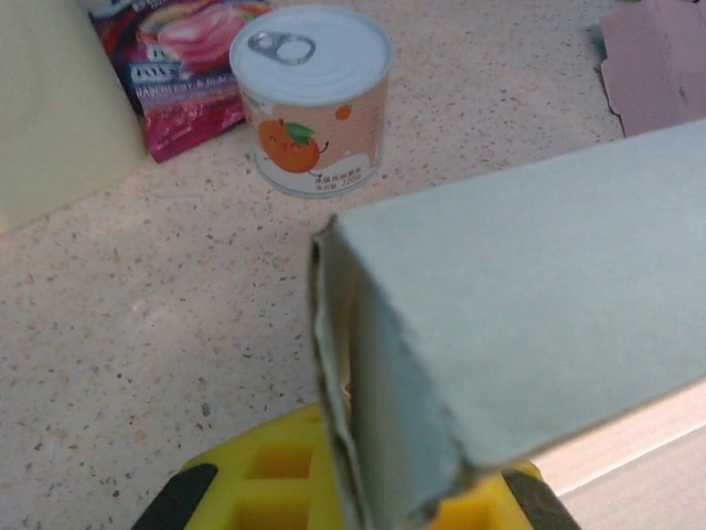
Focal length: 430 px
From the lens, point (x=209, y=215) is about 225 millimetres away.
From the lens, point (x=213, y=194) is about 233 millimetres away.
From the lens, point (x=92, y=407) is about 173 millimetres away.
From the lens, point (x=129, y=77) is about 241 millimetres away.
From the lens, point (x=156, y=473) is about 161 millimetres away.
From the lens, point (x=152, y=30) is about 251 millimetres away.
